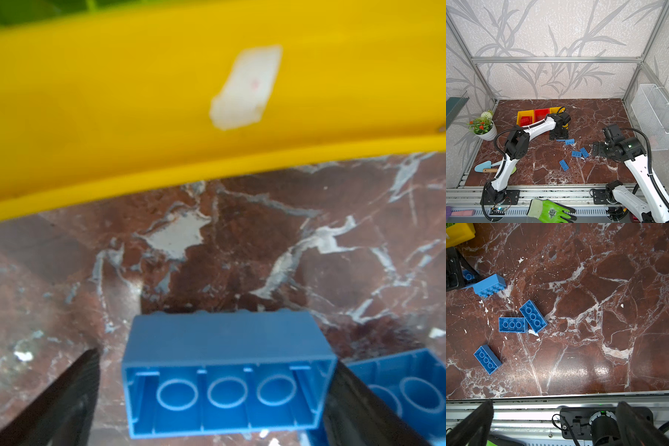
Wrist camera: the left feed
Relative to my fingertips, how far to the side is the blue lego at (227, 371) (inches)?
0.3 in right

